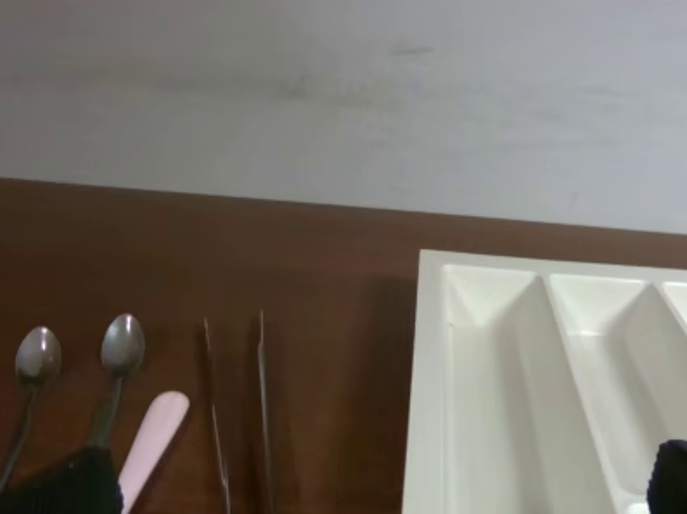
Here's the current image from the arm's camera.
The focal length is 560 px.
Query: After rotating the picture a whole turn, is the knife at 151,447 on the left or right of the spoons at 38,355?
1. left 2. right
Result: 2. right
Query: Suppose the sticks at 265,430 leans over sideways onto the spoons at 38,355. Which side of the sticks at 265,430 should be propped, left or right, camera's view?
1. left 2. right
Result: 1. left
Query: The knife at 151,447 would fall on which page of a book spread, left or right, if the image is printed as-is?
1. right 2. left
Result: 2. left
